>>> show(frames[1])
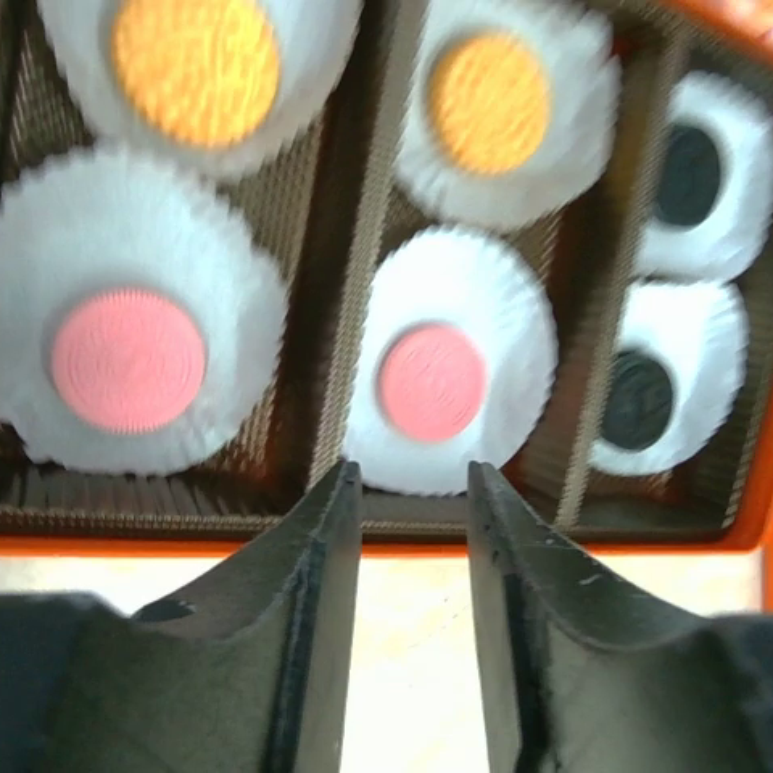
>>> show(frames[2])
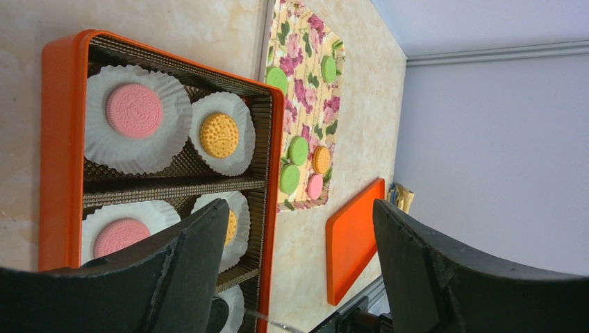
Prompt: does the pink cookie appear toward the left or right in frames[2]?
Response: left

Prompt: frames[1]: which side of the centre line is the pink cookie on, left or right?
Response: left

